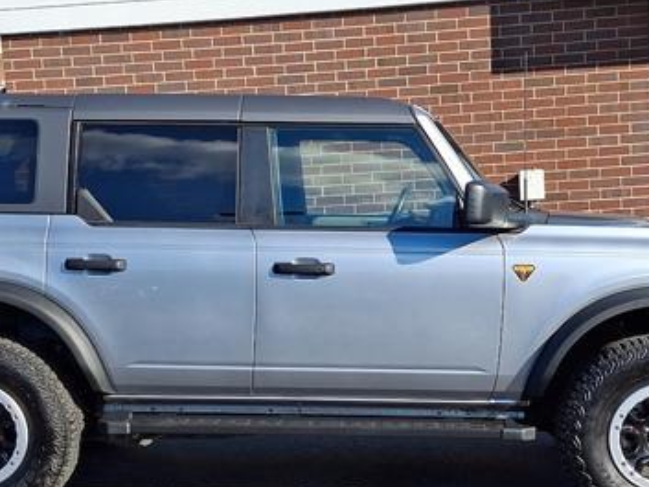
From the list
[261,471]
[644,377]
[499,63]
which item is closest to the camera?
[644,377]

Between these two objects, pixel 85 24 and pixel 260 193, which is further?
pixel 85 24

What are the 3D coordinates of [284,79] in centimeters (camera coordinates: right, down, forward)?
(-39, -156, 1081)

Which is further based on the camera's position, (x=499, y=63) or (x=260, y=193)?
(x=499, y=63)

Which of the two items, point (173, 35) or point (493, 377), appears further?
point (173, 35)

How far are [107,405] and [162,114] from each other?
1.39 metres

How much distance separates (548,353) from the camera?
510 centimetres

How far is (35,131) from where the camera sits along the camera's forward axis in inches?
208

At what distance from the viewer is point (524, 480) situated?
19.4ft

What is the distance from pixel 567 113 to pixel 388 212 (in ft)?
19.3

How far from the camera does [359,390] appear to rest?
5.16 m

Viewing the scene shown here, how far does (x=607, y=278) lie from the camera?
5.06 metres

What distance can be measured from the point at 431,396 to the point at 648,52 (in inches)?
254

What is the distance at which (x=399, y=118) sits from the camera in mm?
5288

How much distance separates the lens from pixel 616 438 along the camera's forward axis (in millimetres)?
5019

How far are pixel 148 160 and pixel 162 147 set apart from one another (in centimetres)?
9

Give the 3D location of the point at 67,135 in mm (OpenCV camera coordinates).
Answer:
(-1207, -508, 5274)

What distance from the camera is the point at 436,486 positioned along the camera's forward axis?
19.1ft

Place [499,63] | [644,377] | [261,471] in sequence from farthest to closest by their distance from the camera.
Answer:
[499,63] → [261,471] → [644,377]

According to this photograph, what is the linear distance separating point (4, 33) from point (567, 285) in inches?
294

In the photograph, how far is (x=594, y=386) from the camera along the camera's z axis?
16.4 feet

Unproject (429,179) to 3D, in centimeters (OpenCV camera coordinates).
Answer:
(48, -30, 524)

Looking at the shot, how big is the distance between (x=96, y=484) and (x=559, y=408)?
2476 millimetres
